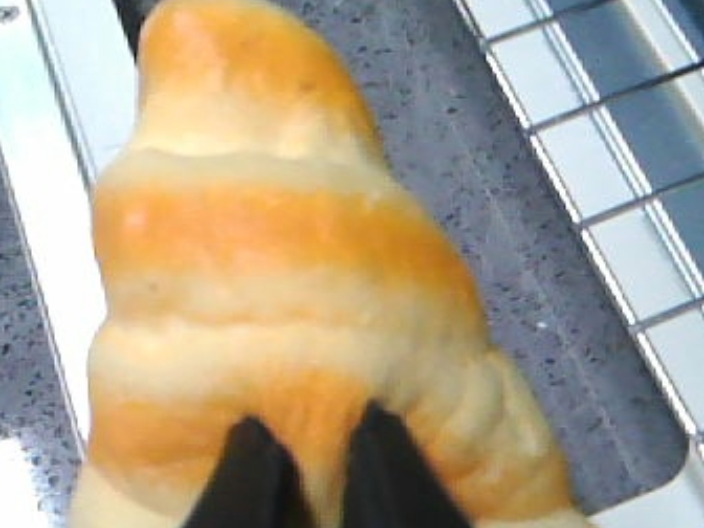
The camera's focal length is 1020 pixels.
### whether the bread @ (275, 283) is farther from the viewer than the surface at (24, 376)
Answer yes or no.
No.

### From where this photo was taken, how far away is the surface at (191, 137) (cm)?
13.0

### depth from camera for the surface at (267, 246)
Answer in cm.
11.8

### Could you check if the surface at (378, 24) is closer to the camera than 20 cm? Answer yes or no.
No.

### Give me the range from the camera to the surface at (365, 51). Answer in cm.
30.8

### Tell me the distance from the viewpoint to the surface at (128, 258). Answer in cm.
12.2

